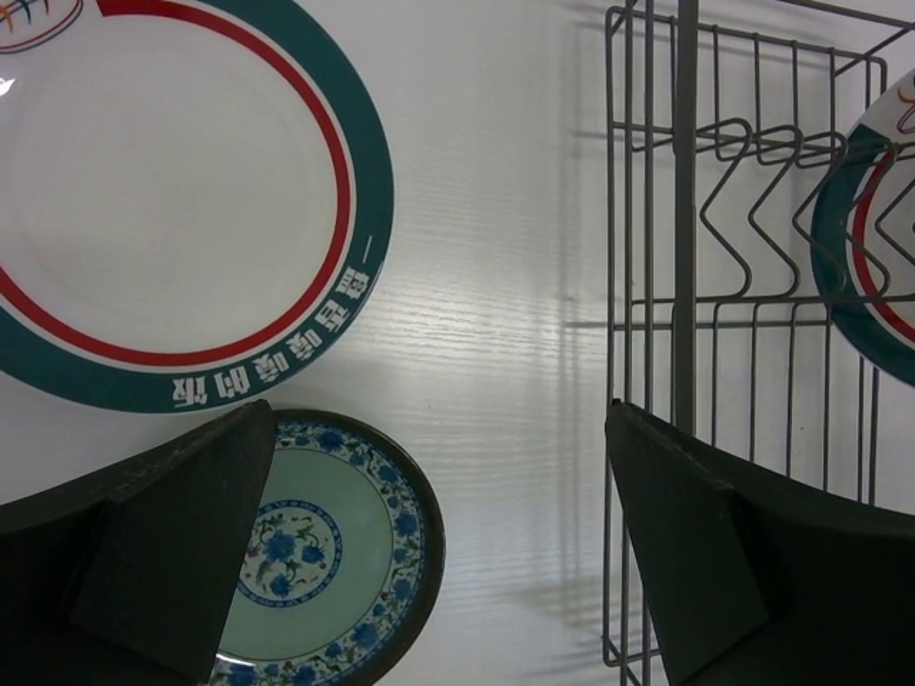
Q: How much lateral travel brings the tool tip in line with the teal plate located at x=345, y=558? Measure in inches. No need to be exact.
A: Approximately 2 in to the left.
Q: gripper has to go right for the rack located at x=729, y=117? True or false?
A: true
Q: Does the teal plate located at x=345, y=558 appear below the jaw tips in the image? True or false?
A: True.
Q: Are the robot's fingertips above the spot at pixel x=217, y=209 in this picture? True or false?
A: False.
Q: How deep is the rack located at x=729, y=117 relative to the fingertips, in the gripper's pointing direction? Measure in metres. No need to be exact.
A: Around 0.25 m forward.
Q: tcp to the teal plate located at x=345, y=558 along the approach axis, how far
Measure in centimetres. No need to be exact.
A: About 2 cm along the axis.
